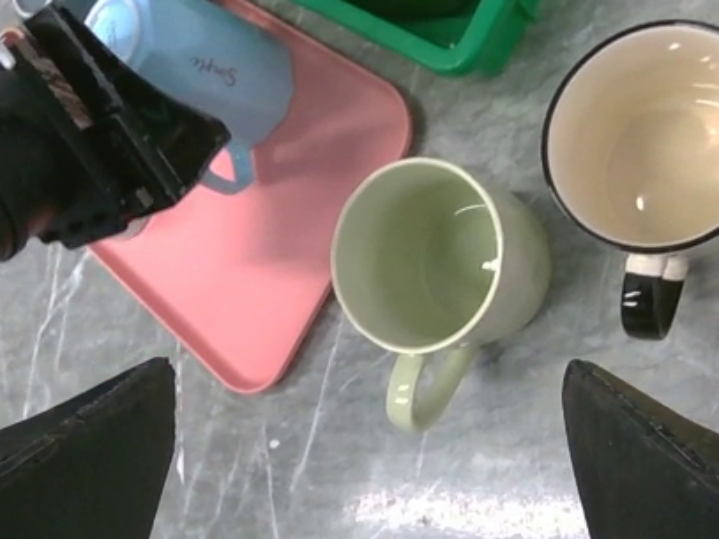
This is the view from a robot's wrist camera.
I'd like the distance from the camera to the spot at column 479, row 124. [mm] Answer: Its depth is about 392 millimeters.
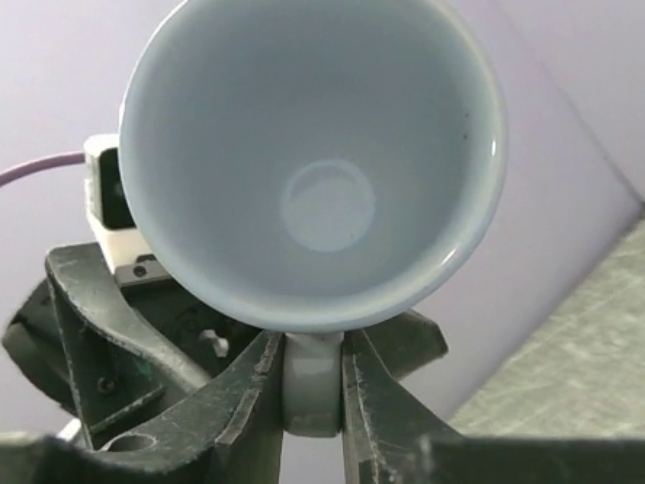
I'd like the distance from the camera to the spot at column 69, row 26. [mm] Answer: Its depth is about 722 millimeters.
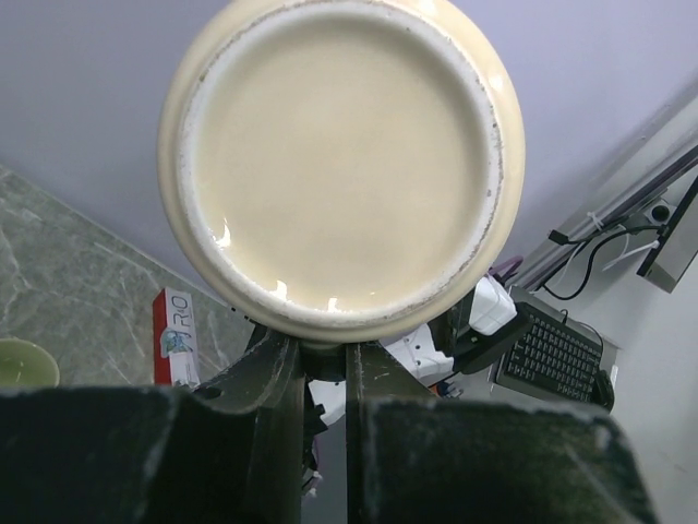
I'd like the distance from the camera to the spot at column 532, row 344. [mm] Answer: Its depth is about 748 millimeters.
